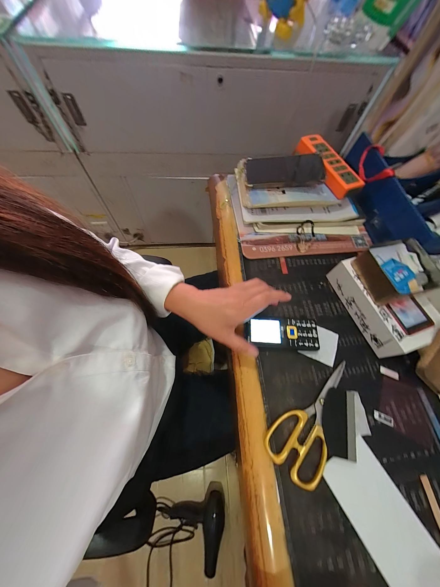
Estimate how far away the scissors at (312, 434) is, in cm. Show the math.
Edge pixels: (338, 364), (314, 490)
Physical span across the line of sight: about 19.3 cm
Span in the image = sqrt((338 - 314)^2 + (490 - 364)^2) = 128 px
Focal length: about 200 px
Depth = focal length * physical span / span in the image = 200 * 19.3 / 128 = 30.2 cm
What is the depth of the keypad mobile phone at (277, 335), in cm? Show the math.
Edge pixels: (244, 332), (318, 336)
Physical span across the line of sight: about 12.6 cm
Span in the image = sqrt((318 - 244)^2 + (336 - 332)^2) = 74 px
Depth = focal length * physical span / span in the image = 200 * 12.6 / 74 = 34.1 cm
